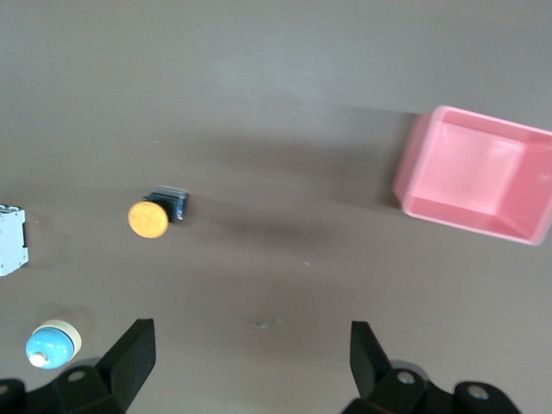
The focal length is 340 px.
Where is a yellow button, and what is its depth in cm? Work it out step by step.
Position in the image: (148, 220)
Endpoints: (128, 219), (167, 219)
Span in the image = 167 - 128 = 39 px
Real span ≈ 4.0 cm
Distance from the camera = focal length × real span / span in the image = 340 × 4.0 / 39 = 34.9 cm
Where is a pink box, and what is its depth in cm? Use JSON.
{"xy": [474, 172], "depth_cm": 39.2}
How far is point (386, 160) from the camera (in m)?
0.394
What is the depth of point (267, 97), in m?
0.377
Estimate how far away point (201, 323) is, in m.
0.460
